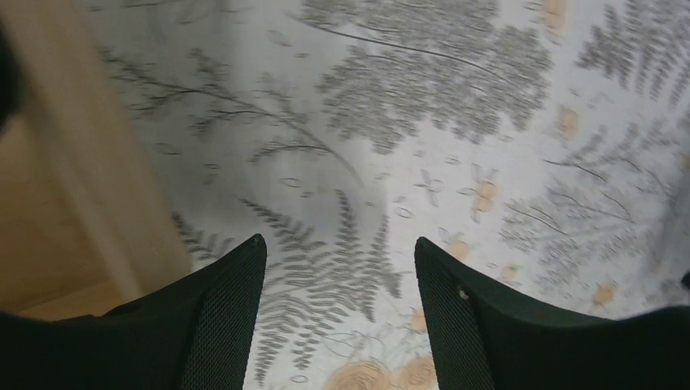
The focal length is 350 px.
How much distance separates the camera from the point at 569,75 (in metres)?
0.183

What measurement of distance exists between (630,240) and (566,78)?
130 millimetres

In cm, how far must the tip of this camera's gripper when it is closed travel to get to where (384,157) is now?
4.6

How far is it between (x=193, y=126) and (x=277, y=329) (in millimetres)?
105

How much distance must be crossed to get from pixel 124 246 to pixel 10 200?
0.041 m

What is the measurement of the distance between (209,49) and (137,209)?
2.72 inches

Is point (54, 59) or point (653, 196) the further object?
point (653, 196)

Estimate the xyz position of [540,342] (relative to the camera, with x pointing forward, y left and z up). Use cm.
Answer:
(5.6, -3.1, -2.3)

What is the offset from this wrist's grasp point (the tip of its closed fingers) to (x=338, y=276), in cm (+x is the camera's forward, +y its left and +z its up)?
(2.7, 0.2, -2.1)

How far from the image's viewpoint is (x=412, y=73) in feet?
0.519

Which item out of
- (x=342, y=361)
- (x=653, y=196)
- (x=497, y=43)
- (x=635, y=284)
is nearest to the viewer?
(x=497, y=43)

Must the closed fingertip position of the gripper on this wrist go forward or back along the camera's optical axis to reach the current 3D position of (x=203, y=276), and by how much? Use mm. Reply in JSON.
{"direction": "back", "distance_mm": 51}

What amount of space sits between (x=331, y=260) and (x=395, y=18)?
11.4 cm

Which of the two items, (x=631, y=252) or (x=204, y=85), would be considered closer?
(x=204, y=85)

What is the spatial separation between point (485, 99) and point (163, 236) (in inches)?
6.36

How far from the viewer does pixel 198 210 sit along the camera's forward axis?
0.148 meters

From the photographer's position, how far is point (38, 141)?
12.5 cm

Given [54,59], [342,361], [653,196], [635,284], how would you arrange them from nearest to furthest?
1. [54,59]
2. [342,361]
3. [653,196]
4. [635,284]

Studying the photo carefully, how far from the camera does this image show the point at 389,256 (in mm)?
182

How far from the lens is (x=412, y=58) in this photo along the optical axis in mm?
156

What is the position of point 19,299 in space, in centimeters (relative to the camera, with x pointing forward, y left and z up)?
(13.8, 13.0, -4.0)

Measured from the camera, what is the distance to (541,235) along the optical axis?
0.208 meters

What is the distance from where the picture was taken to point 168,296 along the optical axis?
8.4 centimetres

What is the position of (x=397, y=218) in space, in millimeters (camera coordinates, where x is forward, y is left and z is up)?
(177, -26, -10)

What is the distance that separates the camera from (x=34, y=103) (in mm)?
122

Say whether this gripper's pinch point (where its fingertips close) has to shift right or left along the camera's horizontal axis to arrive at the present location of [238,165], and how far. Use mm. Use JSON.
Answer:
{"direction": "left", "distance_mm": 44}
